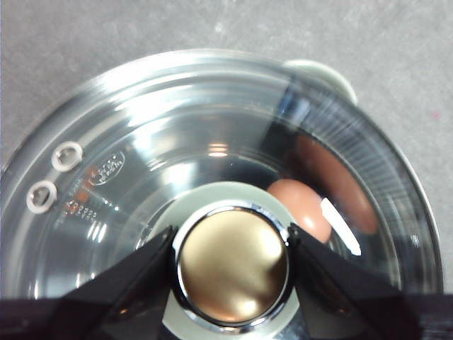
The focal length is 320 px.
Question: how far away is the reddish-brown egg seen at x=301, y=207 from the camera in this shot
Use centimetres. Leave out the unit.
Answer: 23.4

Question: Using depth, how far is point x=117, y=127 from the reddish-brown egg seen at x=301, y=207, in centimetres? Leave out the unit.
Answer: 13.7

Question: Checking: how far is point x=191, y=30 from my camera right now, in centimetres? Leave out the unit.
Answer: 37.3

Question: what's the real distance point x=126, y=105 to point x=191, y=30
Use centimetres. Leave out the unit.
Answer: 22.0

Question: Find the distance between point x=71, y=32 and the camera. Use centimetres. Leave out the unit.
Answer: 36.3

